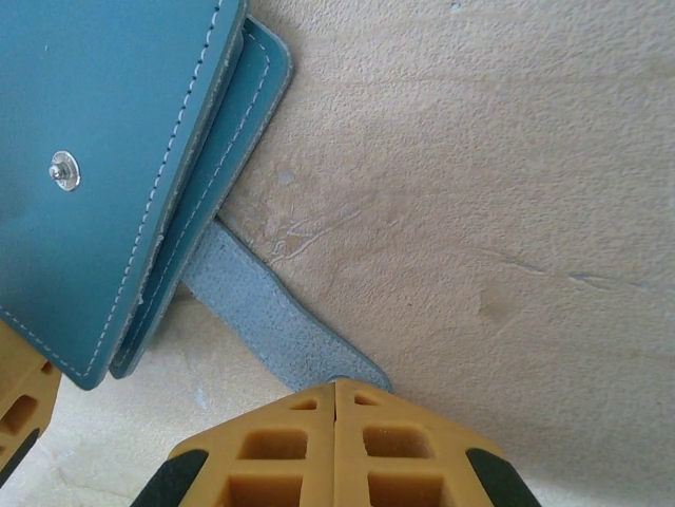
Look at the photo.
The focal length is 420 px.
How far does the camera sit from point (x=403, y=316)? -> ~9 cm
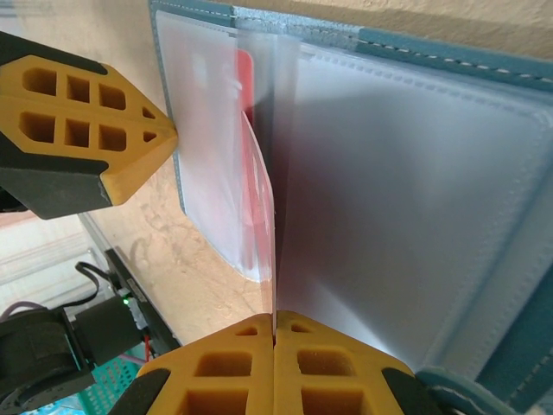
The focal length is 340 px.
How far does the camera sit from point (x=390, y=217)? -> ~8 cm
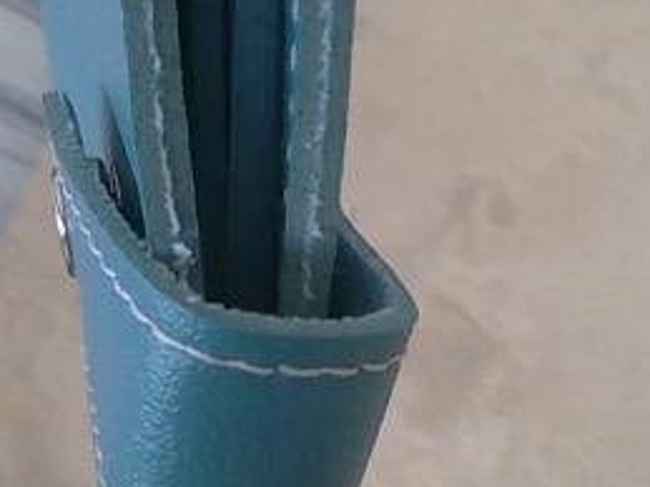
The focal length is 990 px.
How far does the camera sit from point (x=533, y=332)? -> ~30 cm
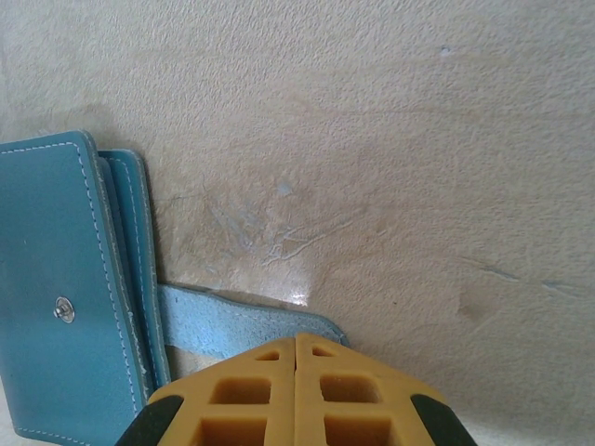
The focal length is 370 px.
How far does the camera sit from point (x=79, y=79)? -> ~10 cm
